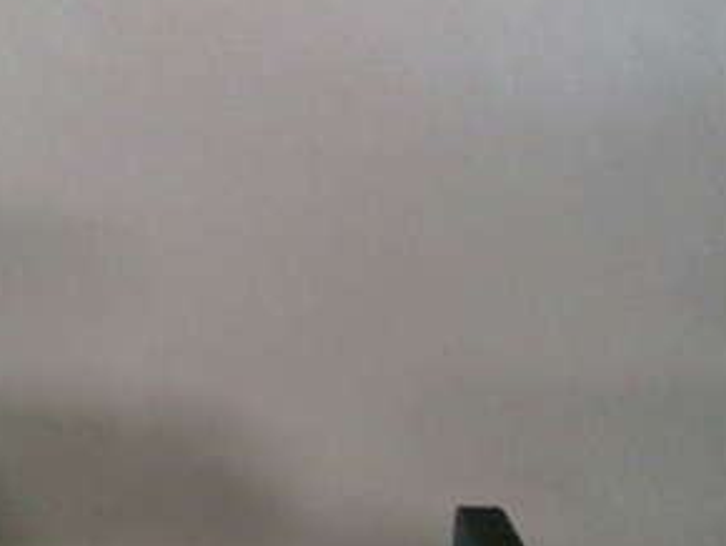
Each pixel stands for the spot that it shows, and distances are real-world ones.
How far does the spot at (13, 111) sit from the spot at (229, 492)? roughly 0.121 m
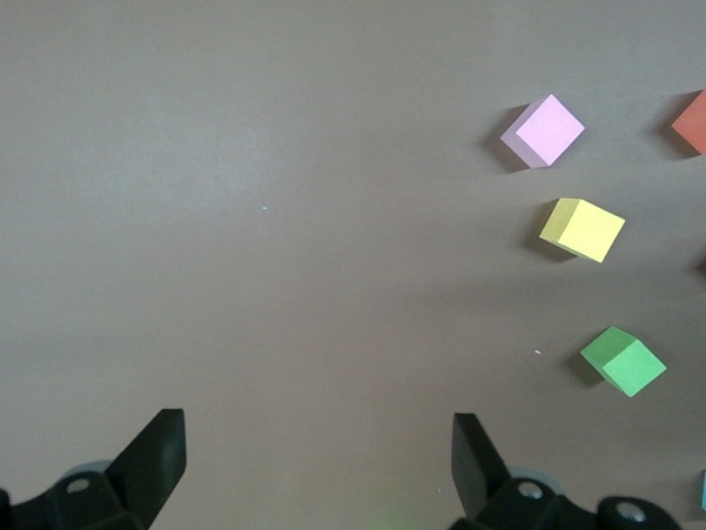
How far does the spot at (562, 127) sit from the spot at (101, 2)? roughly 0.599 m
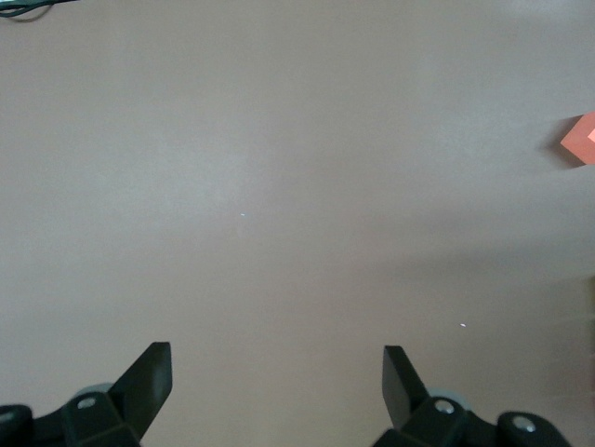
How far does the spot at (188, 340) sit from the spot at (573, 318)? roughly 0.693 m
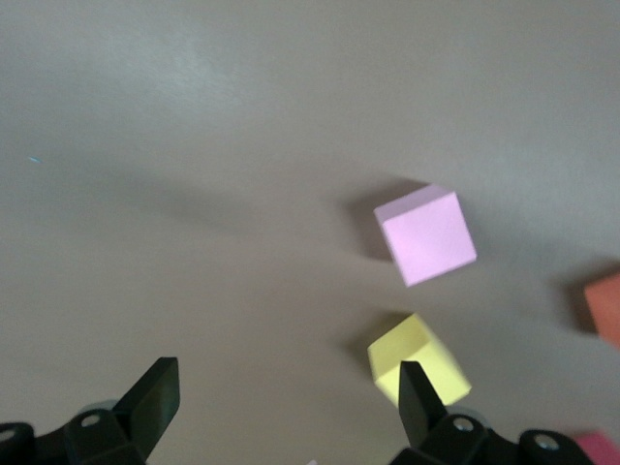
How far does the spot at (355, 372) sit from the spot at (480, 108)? roughly 0.289 m
